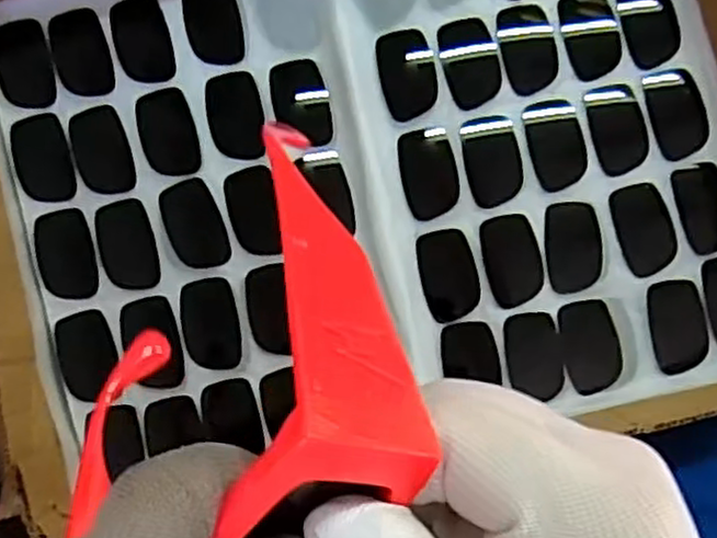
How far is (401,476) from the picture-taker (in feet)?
0.536

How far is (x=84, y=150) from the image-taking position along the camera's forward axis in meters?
0.427

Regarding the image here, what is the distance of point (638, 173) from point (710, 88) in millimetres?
60

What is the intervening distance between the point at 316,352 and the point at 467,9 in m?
0.335

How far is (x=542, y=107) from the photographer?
44.0 cm

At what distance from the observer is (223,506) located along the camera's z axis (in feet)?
0.503

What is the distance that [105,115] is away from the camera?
0.430m

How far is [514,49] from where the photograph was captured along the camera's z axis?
17.46 inches

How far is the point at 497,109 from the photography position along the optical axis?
0.438m

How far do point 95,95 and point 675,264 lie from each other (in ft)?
1.097

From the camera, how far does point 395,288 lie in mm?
414

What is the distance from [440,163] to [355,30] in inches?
3.47

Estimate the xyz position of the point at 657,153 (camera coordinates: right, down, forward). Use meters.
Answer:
(0.165, -0.062, 0.439)

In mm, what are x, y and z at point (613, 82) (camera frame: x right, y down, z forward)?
(142, -103, 444)

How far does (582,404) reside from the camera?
1.372 feet

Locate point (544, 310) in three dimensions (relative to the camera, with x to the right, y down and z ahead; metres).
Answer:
(0.100, 0.024, 0.423)

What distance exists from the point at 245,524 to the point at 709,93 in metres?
0.387
